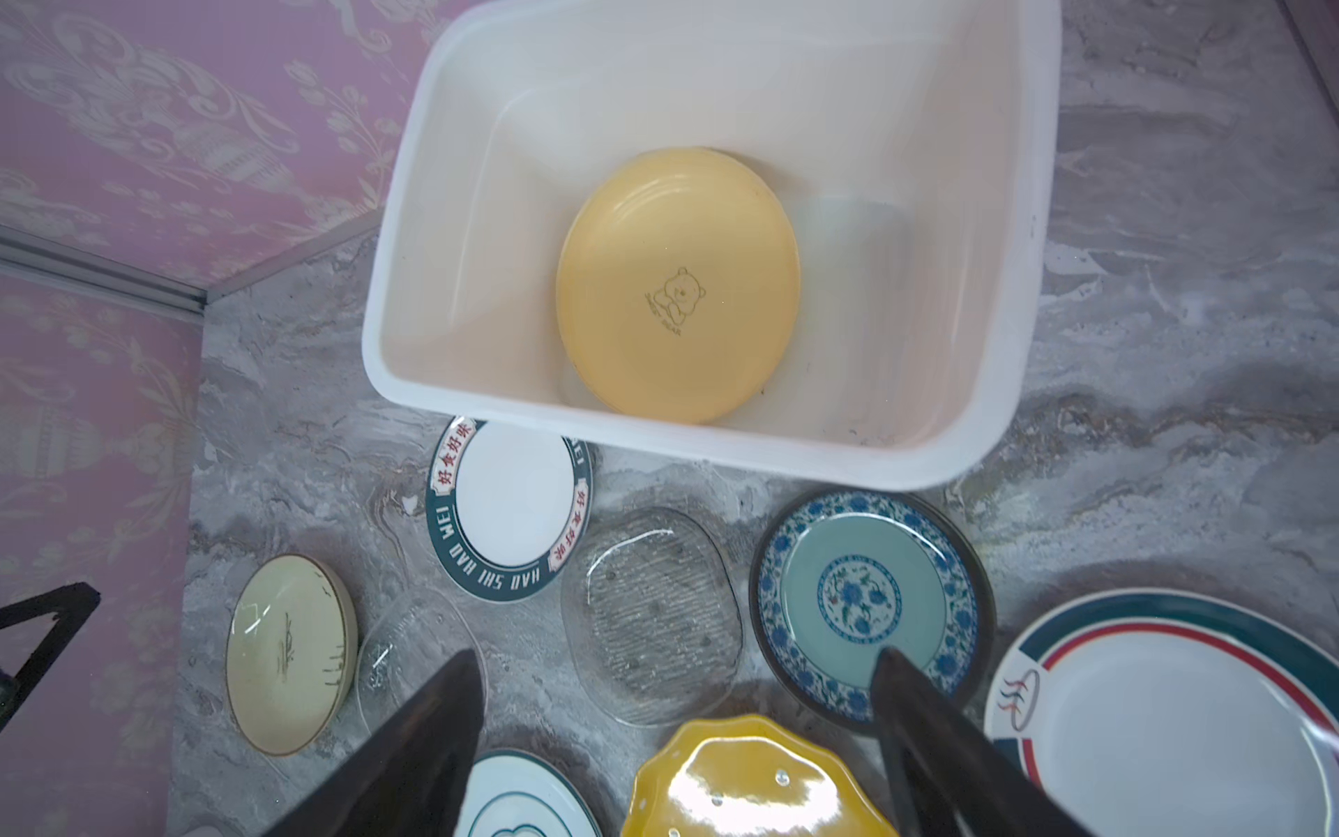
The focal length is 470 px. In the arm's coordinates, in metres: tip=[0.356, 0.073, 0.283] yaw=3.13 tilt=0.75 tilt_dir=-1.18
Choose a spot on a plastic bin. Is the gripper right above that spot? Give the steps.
Plastic bin: pixel (886, 106)
Going straight down, the gripper lands at: (797, 566)
Error right in the picture: about 0.072 m
Error up in the picture: about 0.256 m
Picture right, in the arm's axes = (cos(yaw), sin(yaw)) = (cos(3.13), sin(3.13)) = (-1.000, 0.012)
Picture up, in the arm's axes = (-sin(yaw), cos(yaw)) = (-0.012, -1.000)
Move = error right * picture right + error up * picture up = 0.072 * (-1.000, 0.012) + 0.256 * (-0.012, -1.000) = (-0.075, -0.255) m
Goal = tip + move = (0.356, 0.073) + (-0.075, -0.255) = (0.281, -0.182) m
Distance to move = sqrt((-0.075)^2 + (-0.255)^2) = 0.266 m
Lined up (within 0.02 m)? 0.266 >= 0.02, so no
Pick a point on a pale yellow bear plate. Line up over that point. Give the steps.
Pale yellow bear plate: pixel (681, 257)
Going straight down, the gripper lands at: (797, 566)
Error right in the picture: about -0.078 m
Error up in the picture: about 0.223 m
Picture right, in the arm's axes = (cos(yaw), sin(yaw)) = (cos(3.13), sin(3.13)) = (-1.000, 0.012)
Picture up, in the arm's axes = (-sin(yaw), cos(yaw)) = (-0.012, -1.000)
Move = error right * picture right + error up * picture up = -0.078 * (-1.000, 0.012) + 0.223 * (-0.012, -1.000) = (0.075, -0.224) m
Goal = tip + move = (0.356, 0.073) + (0.075, -0.224) = (0.431, -0.151) m
Distance to move = sqrt(0.075^2 + (-0.224)^2) = 0.236 m
Lined up already (within 0.02 m)? 0.236 >= 0.02, so no
